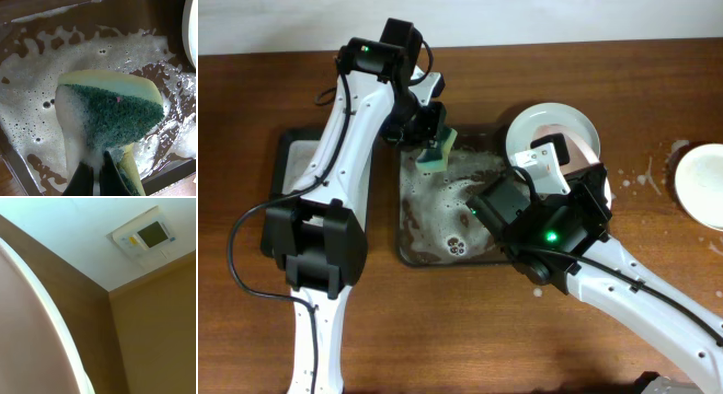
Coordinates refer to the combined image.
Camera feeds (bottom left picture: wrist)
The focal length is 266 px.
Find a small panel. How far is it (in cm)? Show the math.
Pixel: (146, 236)
Opposite edges: (121, 249), (167, 223)
Size in the image = √((167 - 121)² + (249 - 223)²) = 53 px
Physical size ≈ 12.2 cm
Depth = focal length · physical size / size in the image = 266 · 12.2 / 53 = 61.2 cm
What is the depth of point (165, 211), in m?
0.595
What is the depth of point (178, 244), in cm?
70.2
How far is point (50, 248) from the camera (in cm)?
64.2
